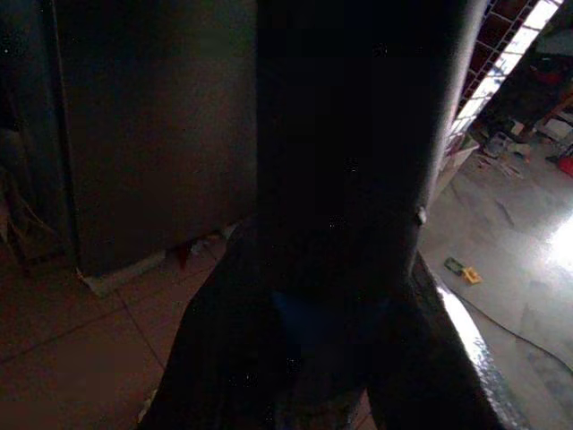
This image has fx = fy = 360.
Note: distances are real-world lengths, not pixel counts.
Measured point to point, the spot at (90, 166) and the spot at (85, 103) are 12.4 centimeters apart.
The camera depth at the spot at (85, 103) is 57.2 centimeters.
The estimated depth of the spot at (3, 53) from the camera is 69.9 centimeters.
